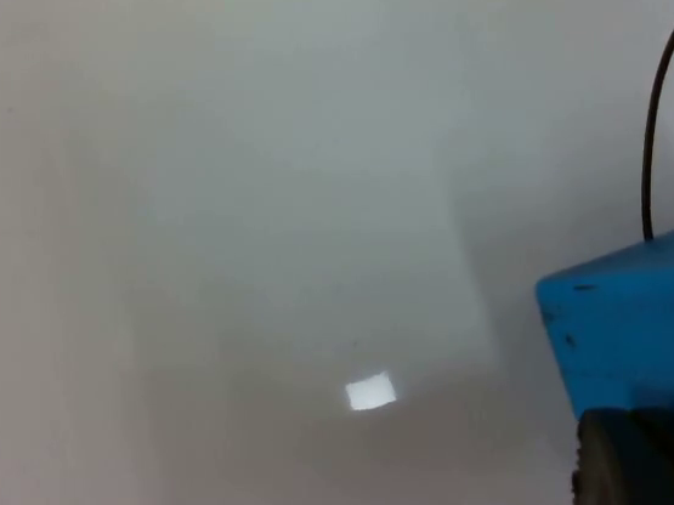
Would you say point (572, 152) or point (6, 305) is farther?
point (572, 152)

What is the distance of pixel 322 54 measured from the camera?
147 mm

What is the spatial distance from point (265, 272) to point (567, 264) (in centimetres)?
6.3

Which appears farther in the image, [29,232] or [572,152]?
[572,152]

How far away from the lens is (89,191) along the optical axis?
134 millimetres

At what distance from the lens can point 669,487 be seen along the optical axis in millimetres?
91

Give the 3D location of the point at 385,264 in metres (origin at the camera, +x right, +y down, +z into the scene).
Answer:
(0.009, 0.002, 0.145)

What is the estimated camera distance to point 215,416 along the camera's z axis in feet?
0.439

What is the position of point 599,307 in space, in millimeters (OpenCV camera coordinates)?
(45, 9, 128)

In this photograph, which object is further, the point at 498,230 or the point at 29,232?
the point at 498,230

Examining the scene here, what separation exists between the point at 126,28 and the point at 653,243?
0.356 ft

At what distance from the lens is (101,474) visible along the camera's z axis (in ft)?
0.421

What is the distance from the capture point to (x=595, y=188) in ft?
0.516

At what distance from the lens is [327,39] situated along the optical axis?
0.485 ft

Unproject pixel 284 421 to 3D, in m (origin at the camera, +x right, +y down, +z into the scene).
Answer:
(-0.010, 0.031, 0.137)

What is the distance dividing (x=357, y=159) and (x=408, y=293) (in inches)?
1.10

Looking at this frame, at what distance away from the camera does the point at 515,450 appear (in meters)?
0.146

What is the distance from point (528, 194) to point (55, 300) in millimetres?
94

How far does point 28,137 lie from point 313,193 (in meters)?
0.052

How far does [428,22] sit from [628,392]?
0.082 metres

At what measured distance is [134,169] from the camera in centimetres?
13.6
